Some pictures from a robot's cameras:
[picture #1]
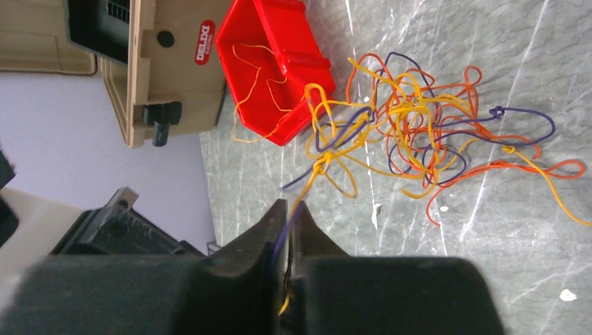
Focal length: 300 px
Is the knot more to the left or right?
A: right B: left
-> A
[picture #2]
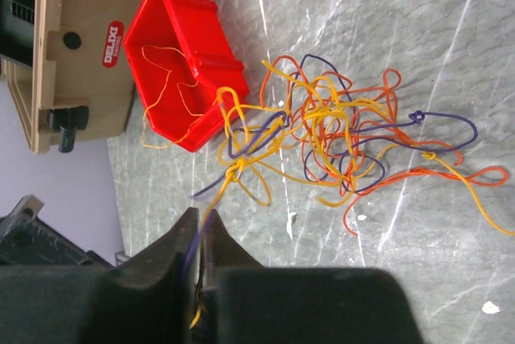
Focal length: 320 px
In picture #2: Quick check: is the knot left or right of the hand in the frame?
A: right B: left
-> A
